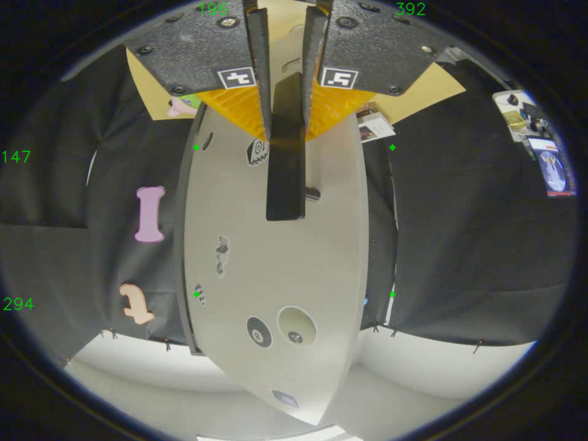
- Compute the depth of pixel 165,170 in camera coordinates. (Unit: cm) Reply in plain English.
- Around 82.5 centimetres.
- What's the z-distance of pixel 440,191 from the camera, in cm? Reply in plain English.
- Depth: 86.4 centimetres.
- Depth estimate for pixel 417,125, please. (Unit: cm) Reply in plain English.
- The camera is 90.7 centimetres from pixel 417,125.
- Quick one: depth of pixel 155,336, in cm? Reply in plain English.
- Estimated at 68.5 centimetres.
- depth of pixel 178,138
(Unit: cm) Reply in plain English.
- Around 85.5 centimetres.
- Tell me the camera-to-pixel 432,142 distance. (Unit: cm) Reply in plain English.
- 85.8 centimetres or so.
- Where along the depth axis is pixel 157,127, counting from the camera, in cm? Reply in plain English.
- I'd say 79.4 centimetres.
